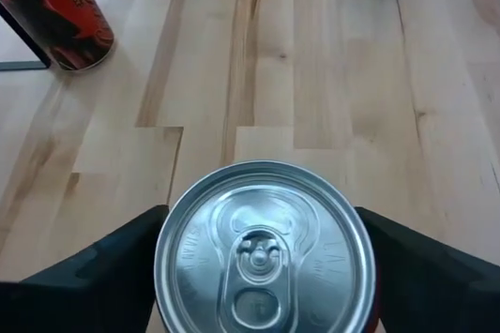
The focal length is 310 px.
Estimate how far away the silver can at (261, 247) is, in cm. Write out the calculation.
Actual span ≈ 5.3 cm
Opposite edges: (157, 247), (371, 247)
Span in the image = 371 − 157 = 214 px
Depth = focal length × actual span / span in the image = 310 × 5.3 / 214 = 7.7 cm
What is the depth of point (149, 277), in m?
0.084
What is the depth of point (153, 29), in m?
0.310
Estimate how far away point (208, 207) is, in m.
0.083
